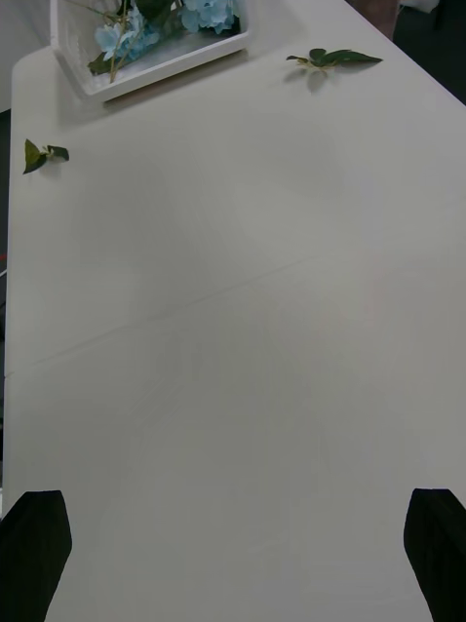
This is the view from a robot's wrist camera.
Give the depth of the surface at <270, 436> relative to the camera. Measure in millimetres. Answer in JSON.

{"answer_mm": 390}

Give the depth of the surface at <95, 25> relative to the camera. Measure in millimetres. Answer in JSON.

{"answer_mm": 829}

Give the depth of the surface at <381, 535> relative to the camera. Measure in millimetres. Answer in JSON.

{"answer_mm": 331}

Give the depth of the surface at <206, 269> relative to the camera. Measure in millimetres. Answer in JSON.

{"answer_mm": 507}

Give the depth of the surface at <415, 386> relative to the camera. Measure in millimetres. Answer in JSON.

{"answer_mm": 383}

Give the depth of the surface at <15, 220> relative to the camera. Measure in millimetres. Answer in JSON.

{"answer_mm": 643}

Please estimate how far the surface at <270, 436> lies from the surface at <95, 25>. Measure in millimetres. Answer in JSON.

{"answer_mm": 936}

